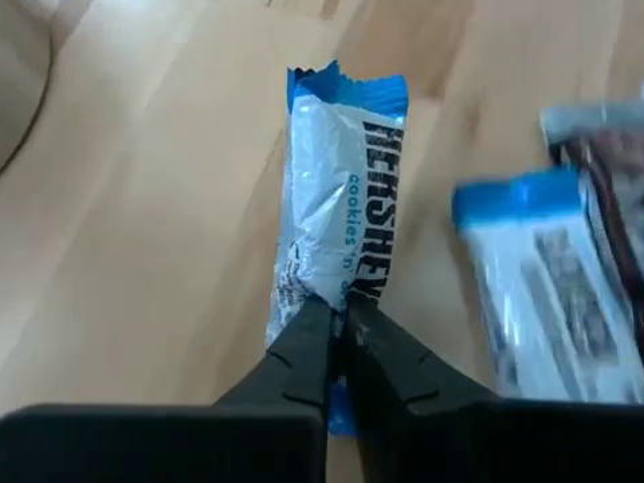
pixel (181, 103) z-depth = 122mm.
depth of the white-blue candy located at (342, 201) = 93mm.
pixel (324, 404) or pixel (624, 267) nearer camera = Pixel (324, 404).
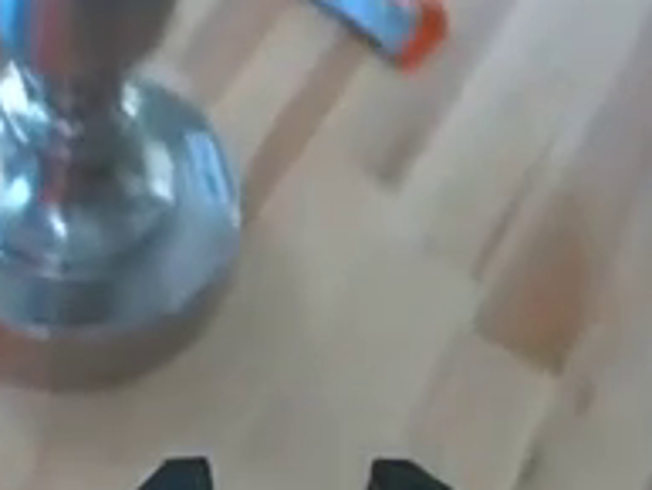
the single orange-red sweet located at (369, 5) z-depth = 516mm.
depth of pixel (359, 174) = 471mm.
pixel (559, 447) or pixel (603, 221) nearer camera = Pixel (559, 447).
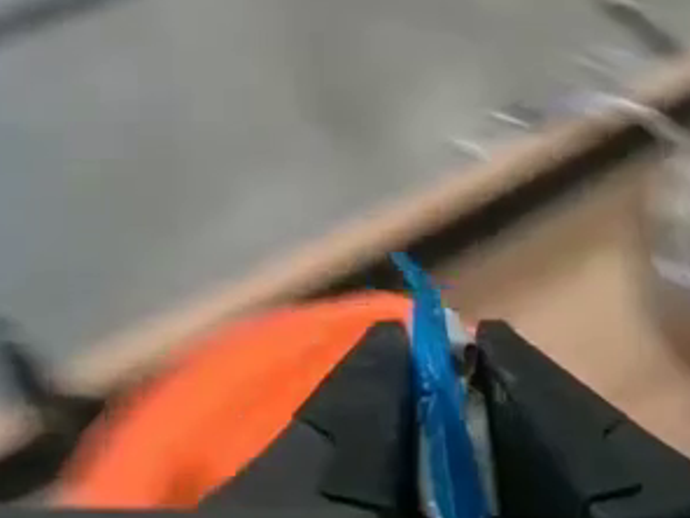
the orange cup located at (215, 416) z-depth = 232mm.
depth of pixel (371, 115) = 1570mm.
pixel (215, 404) or pixel (520, 495) nearer camera = Pixel (520, 495).
